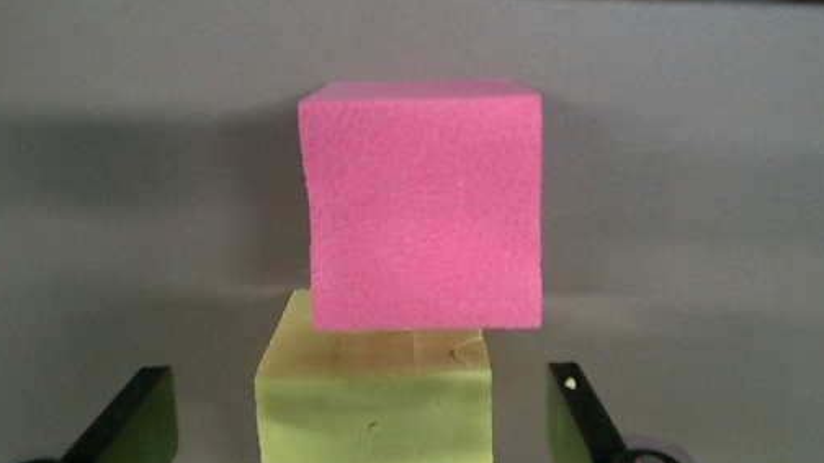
[request] The red block at (420, 208), left or right of the fingertips, and how much? Use cm.
[reply] 1.5 right
[request] Vertical misalignment, gripper frame, to the red block at (420, 208): how much and which way? Use cm.
[reply] 4.5 up
